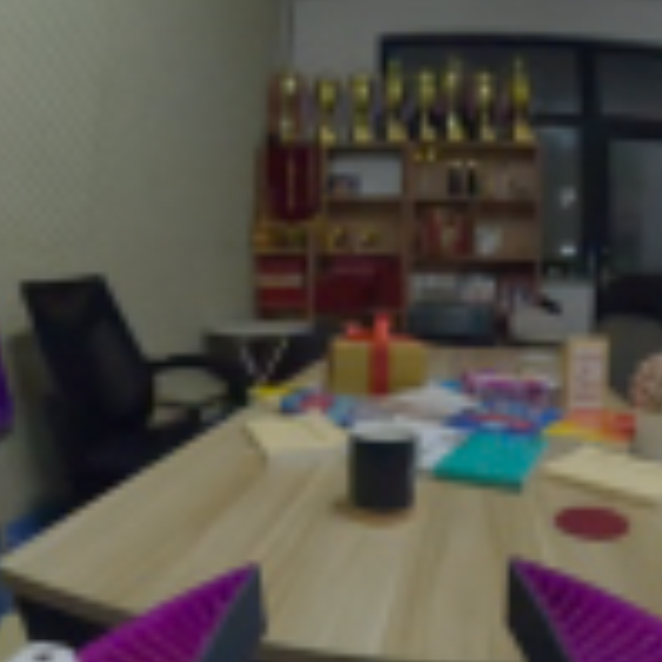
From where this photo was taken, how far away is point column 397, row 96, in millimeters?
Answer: 3652 mm.
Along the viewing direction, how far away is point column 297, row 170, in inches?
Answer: 149.7 in.
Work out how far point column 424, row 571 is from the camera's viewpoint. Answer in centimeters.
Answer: 52.6 cm.
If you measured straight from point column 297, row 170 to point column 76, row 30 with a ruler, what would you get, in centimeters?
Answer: 206.4 cm.
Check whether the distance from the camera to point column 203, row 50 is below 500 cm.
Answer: Yes.
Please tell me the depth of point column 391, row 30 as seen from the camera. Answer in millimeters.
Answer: 3756 mm.
